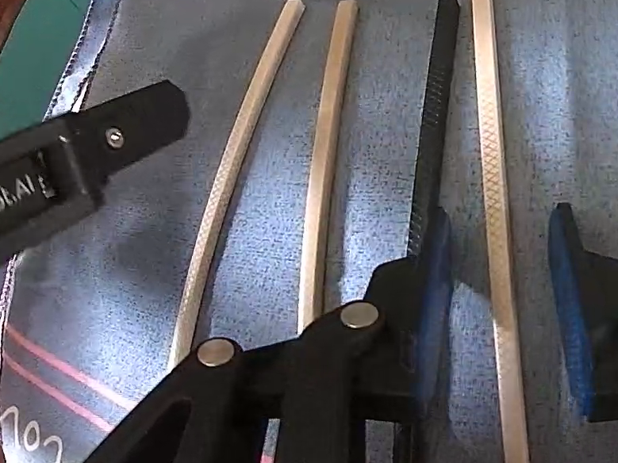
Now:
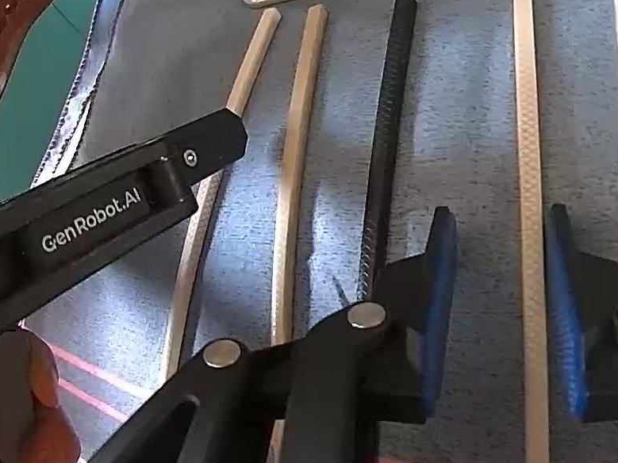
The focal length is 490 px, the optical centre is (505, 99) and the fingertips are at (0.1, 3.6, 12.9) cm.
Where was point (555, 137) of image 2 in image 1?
[615, 163]
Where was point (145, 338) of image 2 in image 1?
[145, 350]
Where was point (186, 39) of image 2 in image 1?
[197, 23]
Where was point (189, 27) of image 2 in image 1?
[201, 11]
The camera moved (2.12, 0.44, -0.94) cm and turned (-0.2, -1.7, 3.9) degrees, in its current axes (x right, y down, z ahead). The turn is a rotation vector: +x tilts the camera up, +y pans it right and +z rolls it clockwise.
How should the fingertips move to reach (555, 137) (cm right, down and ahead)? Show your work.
Match in image 1: (615, 163)
Lens distortion: small
Corrected for the turn = (615, 163) rotated by (0.2, 1.7, -3.9) degrees = (634, 154)
Shift in x = 634 − 555 = 79 px
Pixels from centre = 634 − 505 = 129 px
Depth = (focal length × move right − pixels from centre × move ahead) / shift = (490 × 2.12 − 129 × (-0.94)) / 79 = (1038.8 − (-121.26)) / 79 = 1160.06 / 79 = 14.7 cm
Right of the camera = (x − centre x) × depth / focal length = (555 − 505) × 14.7 / 490 = 1.5 cm
Down from the camera = (y − centre y) × depth / focal length = (137 − 99) × 14.7 / 490 = 1.1 cm
From the fingertips = (right, down, depth) − fingertips = (1.5, 1.1, 14.7) − (0.1, 3.6, 12.9) = (1.4, -2.5, 1.8) cm
Between the fingers? no
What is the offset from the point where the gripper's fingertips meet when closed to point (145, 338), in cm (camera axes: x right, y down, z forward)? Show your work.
Match in image 1: (145, 350)
Lens distortion: too large to triangulate
Depth by eye ≈ 13.0 cm
Right of the camera ≈ -13.5 cm
Down from the camera ≈ 9.0 cm
From the fingertips = (right, down, depth) − fingertips = (-13.5, 9.0, 13.0) − (0.1, 3.6, 12.9) = (-13.6, 5.4, 0.1) cm
Between the fingers? no
